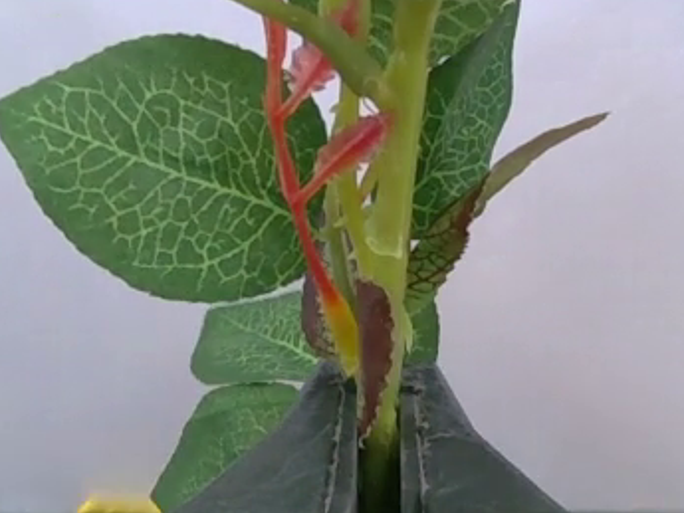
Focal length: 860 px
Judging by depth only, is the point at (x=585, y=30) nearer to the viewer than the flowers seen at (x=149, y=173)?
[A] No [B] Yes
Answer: [A]
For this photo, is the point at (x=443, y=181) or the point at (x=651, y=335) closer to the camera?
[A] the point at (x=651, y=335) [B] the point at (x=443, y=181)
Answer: [B]
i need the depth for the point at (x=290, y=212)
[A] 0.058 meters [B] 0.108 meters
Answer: [B]
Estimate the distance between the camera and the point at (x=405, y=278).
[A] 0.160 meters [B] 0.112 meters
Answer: [B]
